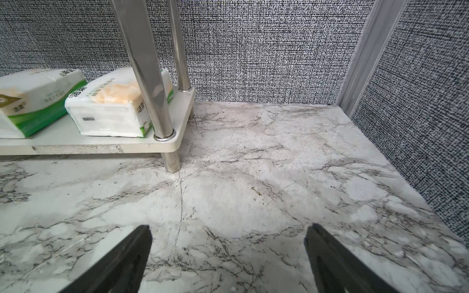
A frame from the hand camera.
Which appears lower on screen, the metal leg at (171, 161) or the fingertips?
The fingertips.
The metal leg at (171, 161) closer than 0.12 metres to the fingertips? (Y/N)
N.
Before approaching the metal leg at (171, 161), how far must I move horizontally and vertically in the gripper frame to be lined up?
Left 0.090 metres, down 0.051 metres.
